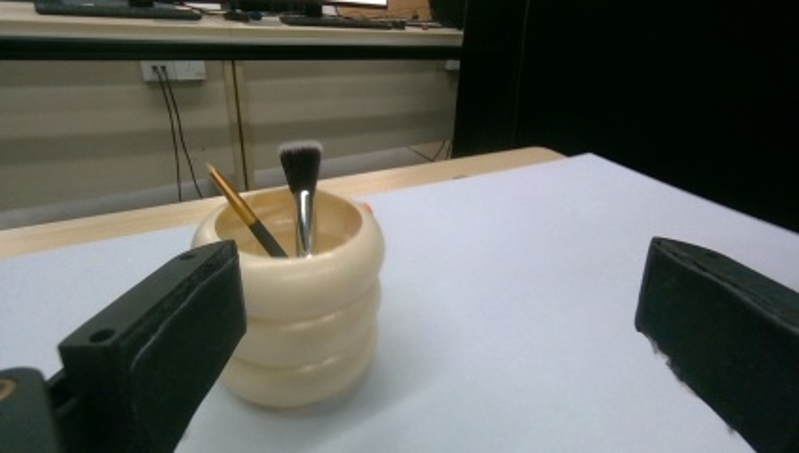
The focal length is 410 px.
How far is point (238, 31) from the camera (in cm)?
126.3
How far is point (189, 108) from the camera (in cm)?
130.5
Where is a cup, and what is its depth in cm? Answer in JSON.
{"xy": [304, 353], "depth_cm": 20.9}
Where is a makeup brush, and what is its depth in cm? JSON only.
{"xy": [300, 153], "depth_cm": 23.7}
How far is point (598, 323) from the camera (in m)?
0.32
